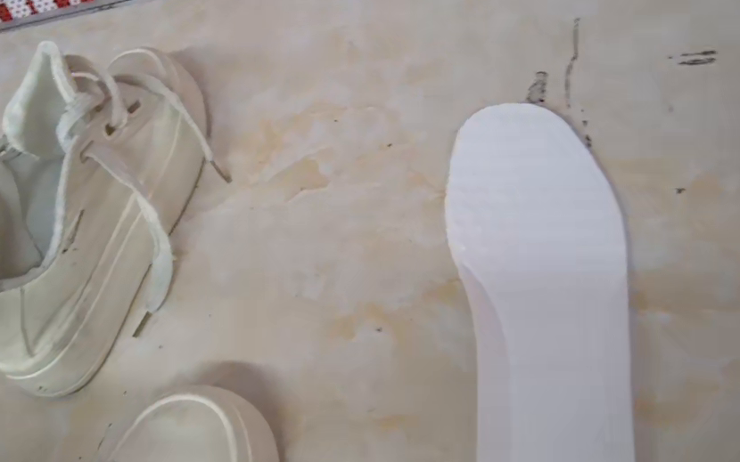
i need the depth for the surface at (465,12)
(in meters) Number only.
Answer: 0.458
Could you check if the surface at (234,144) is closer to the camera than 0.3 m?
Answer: nope
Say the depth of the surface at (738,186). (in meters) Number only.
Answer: 0.351
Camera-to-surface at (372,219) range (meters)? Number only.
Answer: 0.380
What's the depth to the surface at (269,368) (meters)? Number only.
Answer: 0.337
